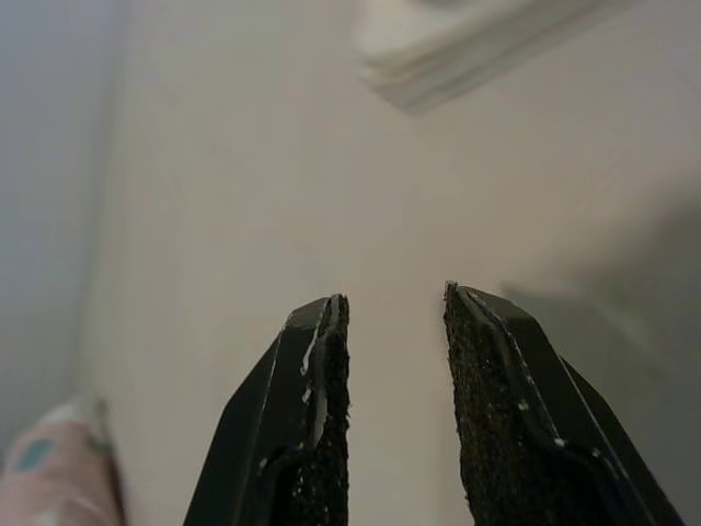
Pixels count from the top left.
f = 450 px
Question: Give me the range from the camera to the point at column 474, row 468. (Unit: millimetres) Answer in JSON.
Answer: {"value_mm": 86}

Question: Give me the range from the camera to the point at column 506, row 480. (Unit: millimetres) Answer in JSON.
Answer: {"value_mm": 69}

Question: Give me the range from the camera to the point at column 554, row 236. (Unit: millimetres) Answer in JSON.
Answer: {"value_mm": 111}

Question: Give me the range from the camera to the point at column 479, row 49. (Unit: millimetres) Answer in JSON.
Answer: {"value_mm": 128}

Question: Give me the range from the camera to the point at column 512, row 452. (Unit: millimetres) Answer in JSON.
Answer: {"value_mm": 68}

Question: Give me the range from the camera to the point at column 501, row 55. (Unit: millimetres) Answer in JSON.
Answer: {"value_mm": 122}

